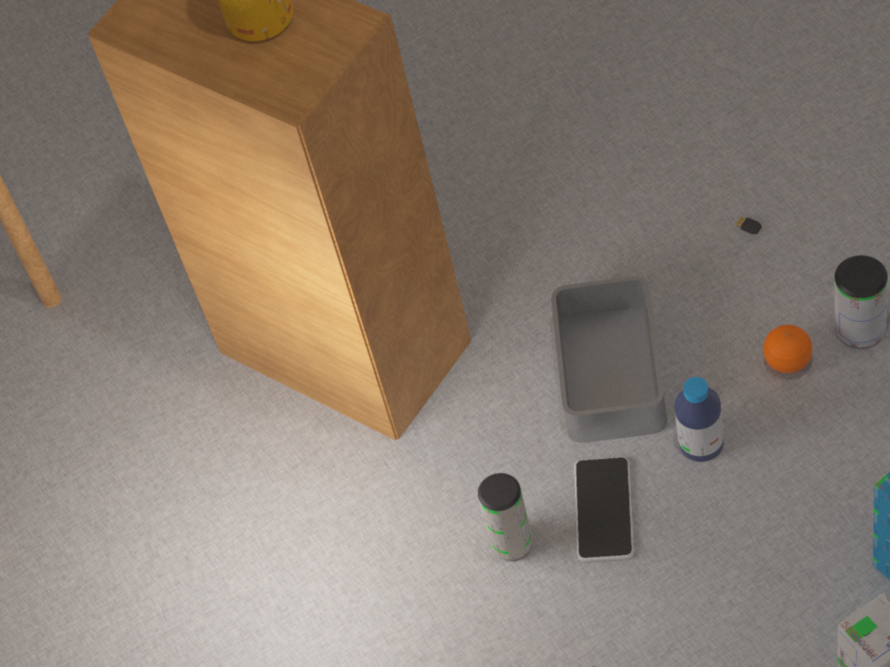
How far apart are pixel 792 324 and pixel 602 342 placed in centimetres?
25.3

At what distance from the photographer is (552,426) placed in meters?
2.940

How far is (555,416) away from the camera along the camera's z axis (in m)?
2.948

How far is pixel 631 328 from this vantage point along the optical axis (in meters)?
3.003

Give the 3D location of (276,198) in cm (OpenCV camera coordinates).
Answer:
(-19.3, -15.5, 259.5)

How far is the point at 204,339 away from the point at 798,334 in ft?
2.640

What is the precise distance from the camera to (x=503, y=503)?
2732 mm

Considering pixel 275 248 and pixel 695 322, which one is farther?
pixel 695 322

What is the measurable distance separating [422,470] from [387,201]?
42.5 cm

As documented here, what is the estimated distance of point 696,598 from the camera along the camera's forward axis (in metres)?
2.773

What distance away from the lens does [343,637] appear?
9.232ft

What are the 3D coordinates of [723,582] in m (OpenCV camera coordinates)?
(0.341, 0.305, 2.780)

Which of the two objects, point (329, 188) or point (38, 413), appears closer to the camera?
point (329, 188)

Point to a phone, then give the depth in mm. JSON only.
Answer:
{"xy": [604, 509], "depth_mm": 2851}

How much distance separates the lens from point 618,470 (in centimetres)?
288.0

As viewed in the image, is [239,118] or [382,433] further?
[382,433]

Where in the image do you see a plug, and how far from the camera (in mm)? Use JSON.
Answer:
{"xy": [749, 225], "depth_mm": 3060}

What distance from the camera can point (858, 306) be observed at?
285.6 centimetres

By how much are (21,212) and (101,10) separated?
0.387 meters
